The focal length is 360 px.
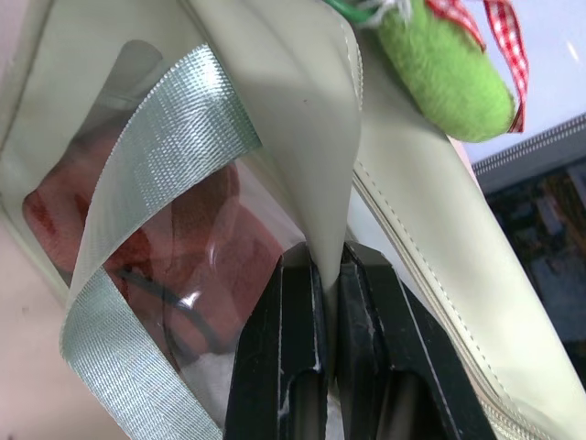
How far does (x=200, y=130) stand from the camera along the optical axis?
0.233 ft

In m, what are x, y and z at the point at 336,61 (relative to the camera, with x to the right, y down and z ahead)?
(0.010, -0.032, 0.073)

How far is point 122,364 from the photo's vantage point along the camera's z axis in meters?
0.111

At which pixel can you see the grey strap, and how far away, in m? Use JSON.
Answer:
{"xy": [157, 165], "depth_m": 0.073}

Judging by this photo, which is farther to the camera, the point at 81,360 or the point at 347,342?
the point at 81,360

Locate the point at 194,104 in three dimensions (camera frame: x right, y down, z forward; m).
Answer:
(-0.018, -0.022, 0.069)

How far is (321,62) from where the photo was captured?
0.071 m

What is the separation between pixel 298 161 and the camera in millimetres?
71

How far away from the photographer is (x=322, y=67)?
0.233 ft

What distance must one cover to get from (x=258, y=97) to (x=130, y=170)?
31mm

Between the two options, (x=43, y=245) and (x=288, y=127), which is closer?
(x=288, y=127)

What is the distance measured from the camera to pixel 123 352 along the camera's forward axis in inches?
4.41

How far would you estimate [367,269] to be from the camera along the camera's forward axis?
0.071 metres

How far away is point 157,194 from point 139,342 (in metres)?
0.065

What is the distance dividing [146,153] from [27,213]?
0.296ft

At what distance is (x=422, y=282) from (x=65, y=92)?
0.123m

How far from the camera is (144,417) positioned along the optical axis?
0.371ft
